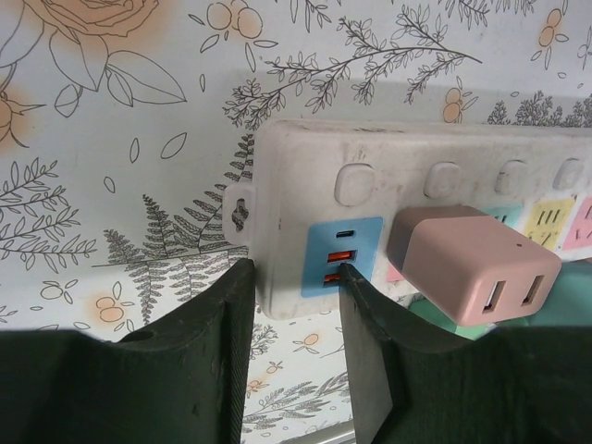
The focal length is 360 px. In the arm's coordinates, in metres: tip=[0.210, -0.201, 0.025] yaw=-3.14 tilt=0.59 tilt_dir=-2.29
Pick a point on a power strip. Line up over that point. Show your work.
Power strip: pixel (315, 208)
Where the gripper would land: (295, 268)
Offset right in the image ~ 0.005 m
Offset up in the image ~ 0.029 m
Image right, in the arm's axes = (cos(yaw), sin(yaw)) = (cos(-3.14), sin(-3.14)) = (-1.000, -0.002)
Image up, in the arm's axes = (-sin(yaw), cos(yaw)) = (0.002, -1.000)
Move = offset right * image right + offset up * image up = 0.005 * (-1.000, -0.002) + 0.029 * (0.002, -1.000) = (-0.005, -0.029) m
Goal = tip + move = (0.210, -0.201) + (-0.005, -0.029) = (0.205, -0.230) m
Distance to move = sqrt((-0.005)**2 + (-0.029)**2) = 0.029 m
Lined up before the move (within 0.02 m)? 0.029 >= 0.02, so no
